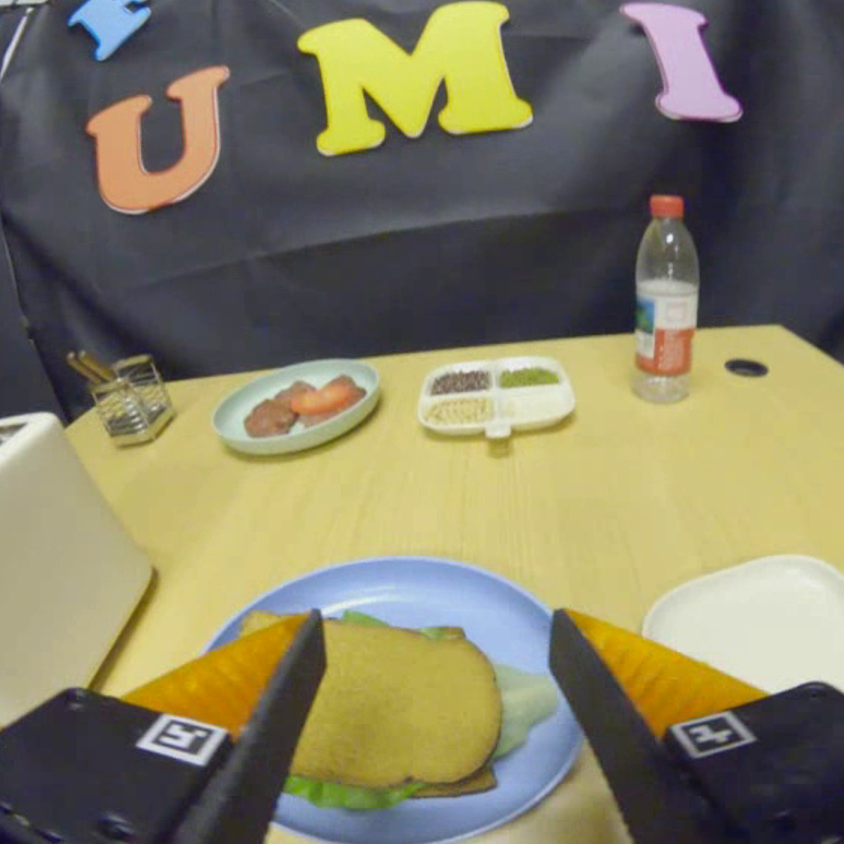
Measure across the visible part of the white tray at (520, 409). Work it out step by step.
Physical span: about 16.2 cm
Edges: (418, 406), (572, 390)
Apparent span = sqrt((572 - 418)^2 + (406 - 390)^2) = 155 px
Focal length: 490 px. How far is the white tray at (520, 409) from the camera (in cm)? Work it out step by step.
Depth = focal length * physical span / apparent span = 490 * 16.2 / 155 = 51.2 cm
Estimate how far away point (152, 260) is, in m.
0.739
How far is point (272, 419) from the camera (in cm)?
52.9
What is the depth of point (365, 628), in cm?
21.1
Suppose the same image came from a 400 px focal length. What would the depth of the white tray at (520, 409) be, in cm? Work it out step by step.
Depth = focal length * physical span / apparent span = 400 * 16.2 / 155 = 41.8 cm
